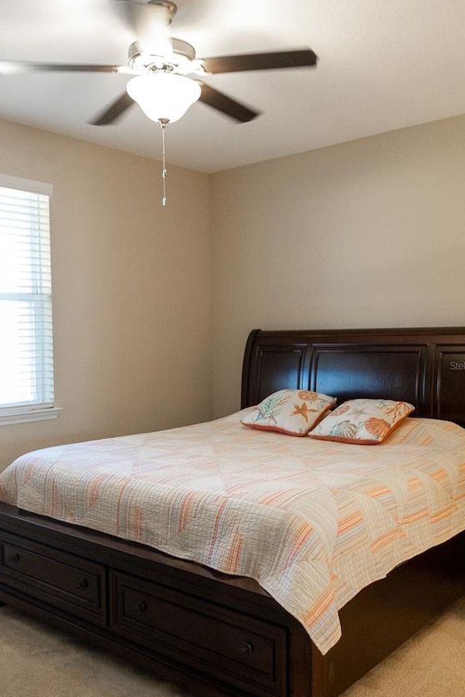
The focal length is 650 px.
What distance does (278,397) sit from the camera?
13.7 feet

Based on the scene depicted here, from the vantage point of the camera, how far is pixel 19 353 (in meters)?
4.02

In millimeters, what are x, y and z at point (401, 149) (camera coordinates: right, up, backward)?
(1076, 1267, -4191)

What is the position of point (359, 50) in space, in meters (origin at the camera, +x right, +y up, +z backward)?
(0.58, 1.35, -2.99)

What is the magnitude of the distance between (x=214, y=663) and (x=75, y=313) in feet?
8.63

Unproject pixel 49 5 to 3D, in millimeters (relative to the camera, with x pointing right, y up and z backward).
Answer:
(-711, 1331, -2549)

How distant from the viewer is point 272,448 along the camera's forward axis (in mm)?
3457

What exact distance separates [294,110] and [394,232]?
1028 mm

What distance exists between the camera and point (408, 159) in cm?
416

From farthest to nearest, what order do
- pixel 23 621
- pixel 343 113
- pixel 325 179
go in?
pixel 325 179 → pixel 343 113 → pixel 23 621

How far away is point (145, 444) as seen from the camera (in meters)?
3.47

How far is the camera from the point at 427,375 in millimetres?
3889

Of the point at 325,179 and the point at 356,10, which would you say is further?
the point at 325,179

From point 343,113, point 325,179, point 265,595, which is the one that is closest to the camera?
point 265,595

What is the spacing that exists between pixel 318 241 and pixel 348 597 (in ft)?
9.67

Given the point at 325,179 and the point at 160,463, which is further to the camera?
the point at 325,179

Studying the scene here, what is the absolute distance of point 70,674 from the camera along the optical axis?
2.56m

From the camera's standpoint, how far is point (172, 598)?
7.92ft

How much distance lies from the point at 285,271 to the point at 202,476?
98.1 inches

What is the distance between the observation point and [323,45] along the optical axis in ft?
9.65

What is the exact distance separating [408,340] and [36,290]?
2.34 meters

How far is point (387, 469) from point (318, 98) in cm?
208
